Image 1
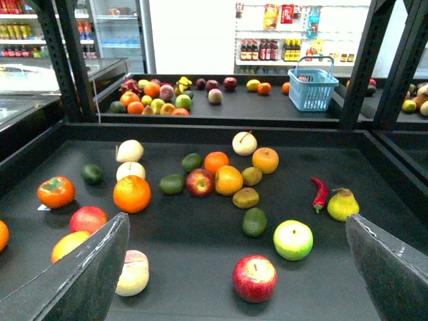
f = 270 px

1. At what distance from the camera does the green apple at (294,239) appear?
Around 57.2 cm
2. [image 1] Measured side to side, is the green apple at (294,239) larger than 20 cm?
No
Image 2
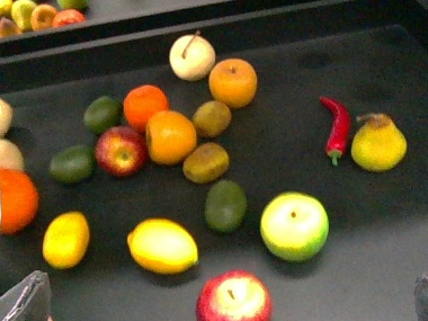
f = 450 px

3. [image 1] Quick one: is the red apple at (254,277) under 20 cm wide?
Yes
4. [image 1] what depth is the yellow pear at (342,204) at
Around 68.1 cm
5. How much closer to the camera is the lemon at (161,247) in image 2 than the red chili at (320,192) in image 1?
19.6 cm
